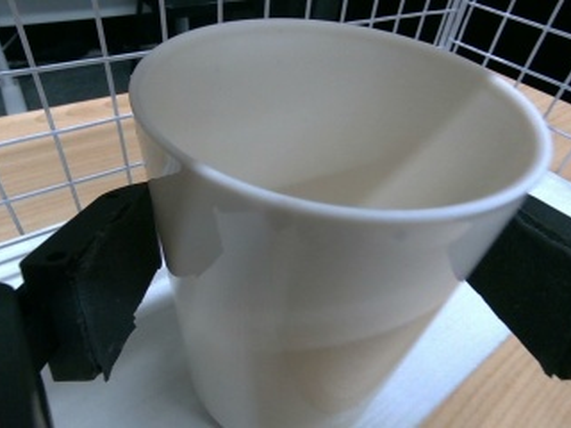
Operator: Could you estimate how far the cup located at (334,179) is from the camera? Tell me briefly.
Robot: Estimated at 131 millimetres.
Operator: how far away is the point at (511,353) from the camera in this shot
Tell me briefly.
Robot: 170 millimetres or so.
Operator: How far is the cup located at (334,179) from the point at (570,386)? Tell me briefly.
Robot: About 137 millimetres.
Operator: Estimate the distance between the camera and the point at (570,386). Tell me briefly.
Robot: About 163 millimetres from the camera.
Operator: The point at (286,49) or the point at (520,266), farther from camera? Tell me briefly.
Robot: Farther: the point at (286,49)
